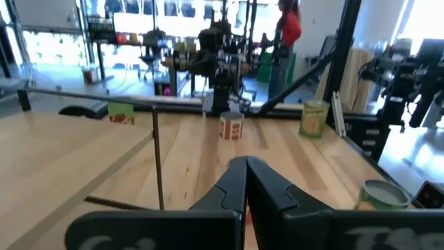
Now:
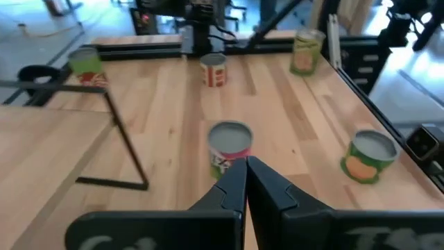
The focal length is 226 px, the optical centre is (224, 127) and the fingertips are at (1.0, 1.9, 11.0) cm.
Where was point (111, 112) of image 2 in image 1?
[152, 127]
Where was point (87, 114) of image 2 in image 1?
[132, 126]
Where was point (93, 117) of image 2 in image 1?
[136, 128]
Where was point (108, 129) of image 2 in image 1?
[146, 141]
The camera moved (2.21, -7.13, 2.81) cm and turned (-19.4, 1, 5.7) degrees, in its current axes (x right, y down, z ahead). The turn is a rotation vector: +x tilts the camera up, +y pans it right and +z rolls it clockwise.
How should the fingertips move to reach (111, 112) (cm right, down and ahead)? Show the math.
Match in image 1: (152, 127)
Lens distortion: small
Corrected for the turn = (152, 127) rotated by (19.4, -1, -5.7) degrees = (140, 55)
Disparity in y = 55 - 112 = -57 px
Pixels from centre = 55 - 127 = -72 px
Depth = (focal length × move down - pixels from centre × move ahead) / disparity = (226 × (-7.13) - (-72) × 2.81) / (-57) = (-1611.38 - (-202.32)) / (-57) = -1409.06 / (-57) = 24.7 cm
Right of the camera ≈ -12.5 cm
Down from the camera ≈ -1.6 cm
Offset = (right, down, depth) - fingertips = (-12.5, -1.6, 24.7) - (1.0, 1.9, 11.0) = (-13.5, -3.5, 13.7) cm
Would closing now pinch that exact spot? no
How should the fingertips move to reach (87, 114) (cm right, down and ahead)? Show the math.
Match in image 1: (132, 126)
Lens distortion: small
Corrected for the turn = (132, 126) rotated by (19.4, -1, -5.7) degrees = (119, 56)
Disparity in y = 56 - 114 = -58 px
Pixels from centre = 56 - 127 = -71 px
Depth = (focal length × move down - pixels from centre × move ahead) / disparity = (226 × (-7.13) - (-71) × 2.81) / (-58) = (-1611.38 - (-199.51)) / (-58) = -1411.87 / (-58) = 24.3 cm
Right of the camera ≈ -14.9 cm
Down from the camera ≈ -1.4 cm
Offset = (right, down, depth) - fingertips = (-14.9, -1.4, 24.3) - (1.0, 1.9, 11.0) = (-15.9, -3.3, 13.3) cm
Would closing now pinch that exact spot? no
